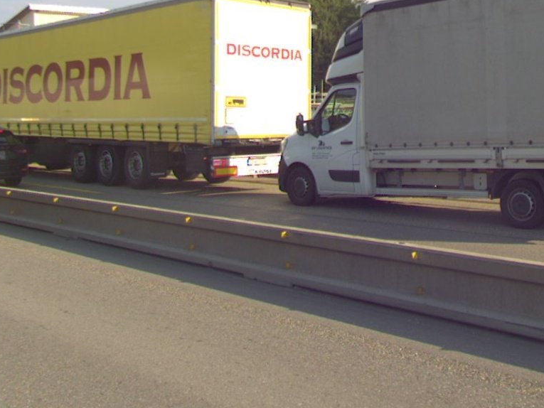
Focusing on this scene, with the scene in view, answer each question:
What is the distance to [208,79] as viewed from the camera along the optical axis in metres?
13.8

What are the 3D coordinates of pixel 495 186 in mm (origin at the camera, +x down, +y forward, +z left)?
(-226, 10083, -3252)

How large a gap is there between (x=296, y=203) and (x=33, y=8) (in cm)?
3971

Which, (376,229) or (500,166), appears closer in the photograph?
(500,166)

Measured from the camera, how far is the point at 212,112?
13.9 m

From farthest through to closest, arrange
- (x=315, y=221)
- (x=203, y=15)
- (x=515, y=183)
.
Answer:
(x=203, y=15) > (x=315, y=221) > (x=515, y=183)

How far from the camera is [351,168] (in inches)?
453

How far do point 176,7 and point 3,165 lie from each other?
5.24 metres

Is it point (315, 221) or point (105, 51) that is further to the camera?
point (105, 51)

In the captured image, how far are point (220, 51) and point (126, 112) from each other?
11.0 ft

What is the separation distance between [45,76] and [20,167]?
3.47m

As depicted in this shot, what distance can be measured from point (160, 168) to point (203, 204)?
8.54 ft

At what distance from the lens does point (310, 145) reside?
39.9ft

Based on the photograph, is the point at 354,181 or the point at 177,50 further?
the point at 177,50

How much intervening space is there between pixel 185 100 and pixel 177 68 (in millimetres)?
678

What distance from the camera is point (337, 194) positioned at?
11839 millimetres

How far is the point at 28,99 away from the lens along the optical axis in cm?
1998

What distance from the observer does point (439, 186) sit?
10766mm

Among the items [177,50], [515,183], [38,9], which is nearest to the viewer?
[515,183]

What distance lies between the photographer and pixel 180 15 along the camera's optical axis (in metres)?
14.3

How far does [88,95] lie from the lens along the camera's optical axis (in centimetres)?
1731

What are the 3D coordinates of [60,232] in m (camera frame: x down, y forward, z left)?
(0.32, 9.71, 2.68)

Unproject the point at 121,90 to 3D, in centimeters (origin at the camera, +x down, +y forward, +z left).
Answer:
(-248, 1626, 332)
